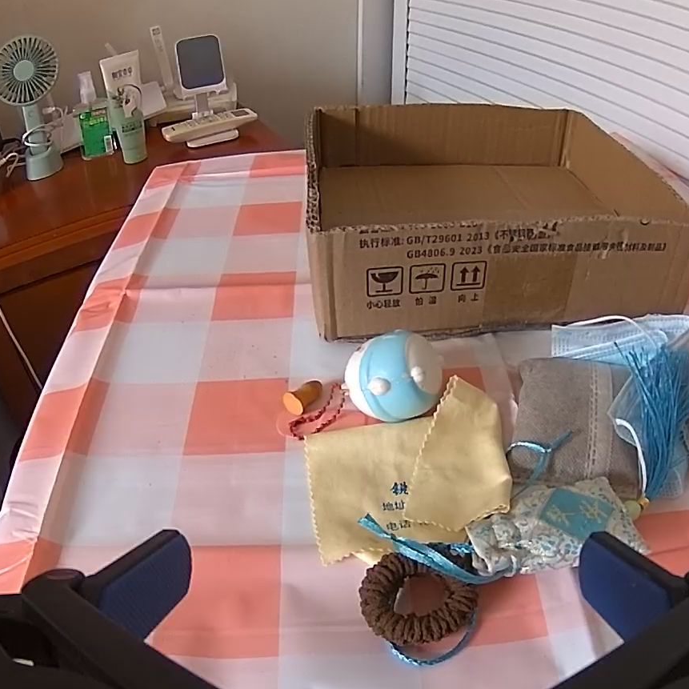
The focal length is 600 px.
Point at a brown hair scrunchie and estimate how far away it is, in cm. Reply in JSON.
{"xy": [403, 628], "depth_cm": 22.1}
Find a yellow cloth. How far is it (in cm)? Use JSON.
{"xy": [443, 470], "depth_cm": 29.1}
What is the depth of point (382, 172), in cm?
51.3
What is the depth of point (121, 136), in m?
0.688
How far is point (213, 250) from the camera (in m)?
0.444
